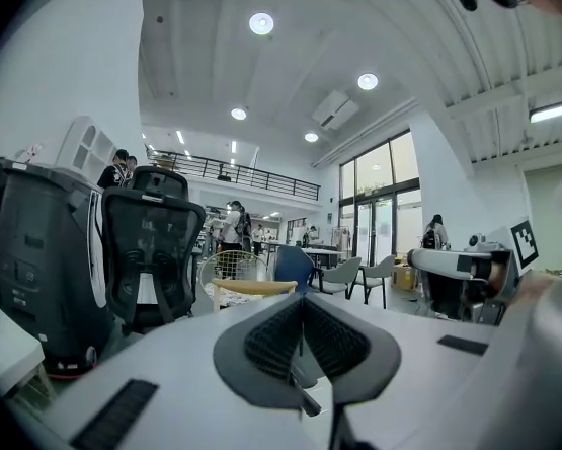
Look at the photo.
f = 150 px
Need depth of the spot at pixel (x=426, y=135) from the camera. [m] 2.48 m
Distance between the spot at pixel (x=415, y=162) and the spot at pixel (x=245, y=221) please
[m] 4.62 m
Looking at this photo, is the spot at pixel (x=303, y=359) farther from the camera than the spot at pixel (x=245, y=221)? No
